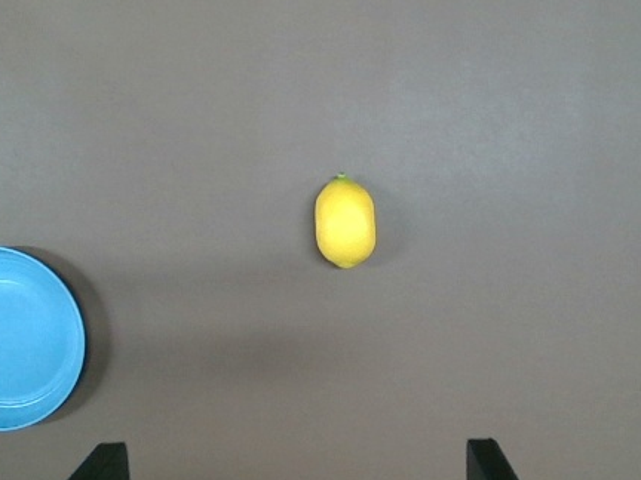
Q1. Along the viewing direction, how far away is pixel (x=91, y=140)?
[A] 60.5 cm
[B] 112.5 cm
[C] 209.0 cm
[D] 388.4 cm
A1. [A]

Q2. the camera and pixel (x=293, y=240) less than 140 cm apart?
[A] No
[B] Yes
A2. [B]

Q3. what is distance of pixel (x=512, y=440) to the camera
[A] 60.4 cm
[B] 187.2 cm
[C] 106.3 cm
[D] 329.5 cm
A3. [A]

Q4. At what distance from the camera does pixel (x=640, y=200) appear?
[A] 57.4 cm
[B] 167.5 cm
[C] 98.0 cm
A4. [A]

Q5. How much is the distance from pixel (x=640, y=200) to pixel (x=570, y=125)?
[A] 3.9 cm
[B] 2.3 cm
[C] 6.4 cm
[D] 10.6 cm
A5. [D]

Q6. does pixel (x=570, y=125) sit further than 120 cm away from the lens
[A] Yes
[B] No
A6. [B]

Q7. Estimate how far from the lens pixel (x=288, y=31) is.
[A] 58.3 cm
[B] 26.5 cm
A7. [A]

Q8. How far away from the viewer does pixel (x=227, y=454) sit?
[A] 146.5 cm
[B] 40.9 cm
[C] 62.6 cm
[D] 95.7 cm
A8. [C]

